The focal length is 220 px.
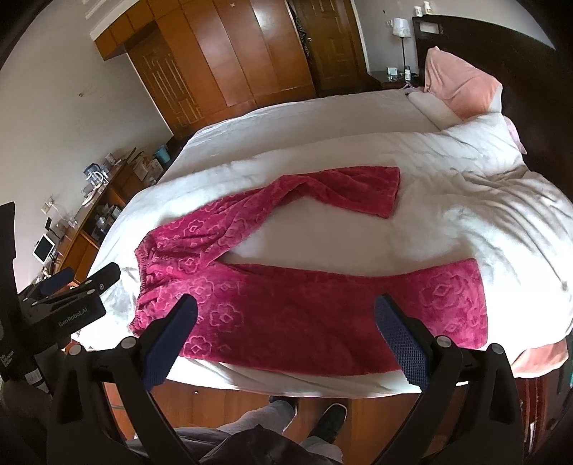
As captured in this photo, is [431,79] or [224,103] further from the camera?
[224,103]

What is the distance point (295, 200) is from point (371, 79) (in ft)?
6.331

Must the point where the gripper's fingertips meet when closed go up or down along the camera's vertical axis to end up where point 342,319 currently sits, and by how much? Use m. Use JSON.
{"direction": "down", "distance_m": 0.139}

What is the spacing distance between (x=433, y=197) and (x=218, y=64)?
3.298 meters

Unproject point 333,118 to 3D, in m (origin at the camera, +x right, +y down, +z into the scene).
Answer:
(0.323, -0.735, 1.265)

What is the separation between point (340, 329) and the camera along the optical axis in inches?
16.19

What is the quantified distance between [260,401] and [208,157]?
4.727ft

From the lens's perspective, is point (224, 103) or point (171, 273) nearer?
point (171, 273)

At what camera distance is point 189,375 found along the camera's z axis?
464mm

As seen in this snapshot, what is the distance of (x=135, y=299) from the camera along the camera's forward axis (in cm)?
65.3

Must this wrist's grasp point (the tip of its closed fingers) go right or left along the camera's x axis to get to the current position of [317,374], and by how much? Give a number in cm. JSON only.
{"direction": "right", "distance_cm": 6.7}

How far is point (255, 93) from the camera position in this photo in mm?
2820

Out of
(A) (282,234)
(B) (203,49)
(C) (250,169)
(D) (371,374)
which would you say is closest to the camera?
(D) (371,374)

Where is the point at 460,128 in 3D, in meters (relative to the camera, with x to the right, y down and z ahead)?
(0.623, -0.370, 0.532)

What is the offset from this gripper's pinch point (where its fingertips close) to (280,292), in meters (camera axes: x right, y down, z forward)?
(-0.006, 0.098, 0.364)

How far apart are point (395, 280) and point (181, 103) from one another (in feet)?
13.328

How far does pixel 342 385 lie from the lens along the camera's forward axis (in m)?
0.364

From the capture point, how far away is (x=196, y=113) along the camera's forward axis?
3207 mm

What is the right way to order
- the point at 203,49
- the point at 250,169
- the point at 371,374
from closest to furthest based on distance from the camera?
the point at 371,374, the point at 250,169, the point at 203,49

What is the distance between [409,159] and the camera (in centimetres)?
60.1

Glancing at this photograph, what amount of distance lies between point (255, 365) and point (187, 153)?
158.8 cm

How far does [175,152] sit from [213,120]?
2.754ft

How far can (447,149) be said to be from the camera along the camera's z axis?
56.4cm

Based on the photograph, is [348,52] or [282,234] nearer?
[282,234]

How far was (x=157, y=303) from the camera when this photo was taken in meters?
0.578

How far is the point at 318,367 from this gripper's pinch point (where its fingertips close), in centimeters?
34.9

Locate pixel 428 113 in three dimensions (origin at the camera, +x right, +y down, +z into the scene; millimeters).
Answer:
(835, -691, 942)
